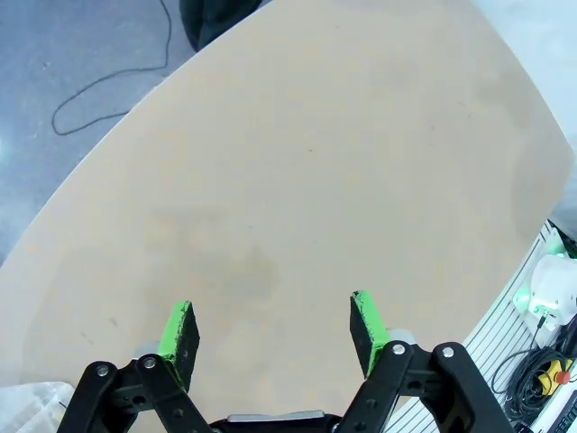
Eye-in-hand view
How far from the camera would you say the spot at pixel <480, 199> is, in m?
approx. 0.471 metres
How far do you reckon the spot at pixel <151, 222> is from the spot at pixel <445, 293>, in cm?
approx. 44.2 centimetres
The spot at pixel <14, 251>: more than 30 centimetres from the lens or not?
yes
